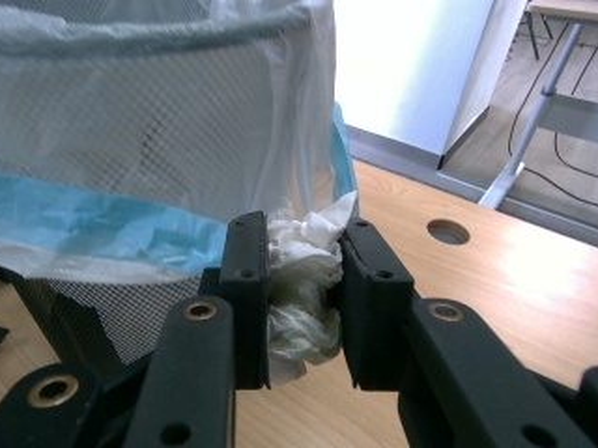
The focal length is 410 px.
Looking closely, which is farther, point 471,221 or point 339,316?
point 471,221

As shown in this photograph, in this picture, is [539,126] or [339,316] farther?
[539,126]

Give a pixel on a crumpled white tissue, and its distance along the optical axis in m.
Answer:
[301, 280], 0.094 m

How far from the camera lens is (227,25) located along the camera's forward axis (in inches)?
5.61

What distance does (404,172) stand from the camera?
1.845m

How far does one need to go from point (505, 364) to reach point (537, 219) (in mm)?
1812

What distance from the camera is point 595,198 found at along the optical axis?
69.05 inches

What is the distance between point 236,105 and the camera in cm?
16.0

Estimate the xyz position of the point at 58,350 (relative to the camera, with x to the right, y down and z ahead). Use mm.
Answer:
(-179, 94, 287)

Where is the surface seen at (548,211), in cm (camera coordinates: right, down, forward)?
(95.6, -4.7, 164.9)

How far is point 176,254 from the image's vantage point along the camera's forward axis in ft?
0.555

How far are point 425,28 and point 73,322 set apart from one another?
1.685m

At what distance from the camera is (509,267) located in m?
0.463

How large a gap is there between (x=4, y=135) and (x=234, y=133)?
3.35 inches

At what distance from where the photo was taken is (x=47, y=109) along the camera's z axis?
130mm

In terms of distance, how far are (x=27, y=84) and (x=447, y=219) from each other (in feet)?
1.600

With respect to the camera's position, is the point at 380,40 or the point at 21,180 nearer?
the point at 21,180

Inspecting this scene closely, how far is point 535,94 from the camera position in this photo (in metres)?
2.666
